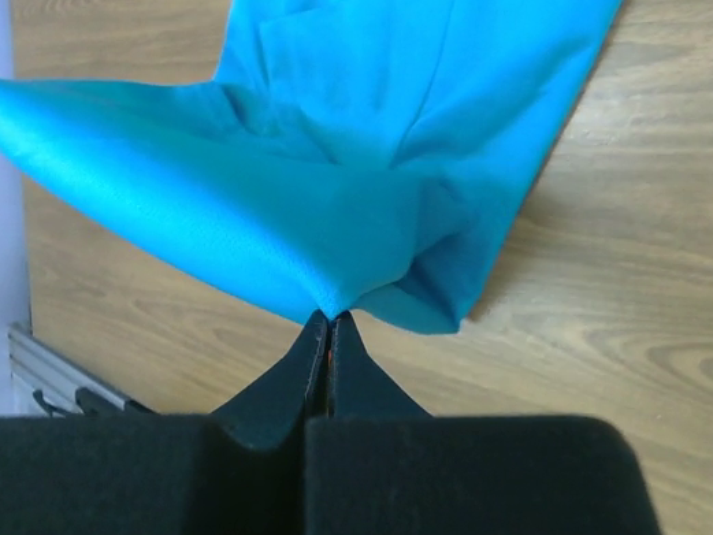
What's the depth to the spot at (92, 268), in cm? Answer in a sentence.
The spot at (92, 268) appears at a camera distance of 56.1 centimeters.

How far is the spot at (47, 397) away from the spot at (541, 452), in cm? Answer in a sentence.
The spot at (47, 397) and the spot at (541, 452) are 77.8 centimeters apart.

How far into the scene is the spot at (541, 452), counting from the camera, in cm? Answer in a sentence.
The spot at (541, 452) is at a depth of 3.3 centimeters.

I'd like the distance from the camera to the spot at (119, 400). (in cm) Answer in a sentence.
The distance from the camera to the spot at (119, 400) is 56.1 centimeters.

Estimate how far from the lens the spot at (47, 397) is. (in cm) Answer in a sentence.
From where the picture was taken, the spot at (47, 397) is about 68.0 centimeters away.

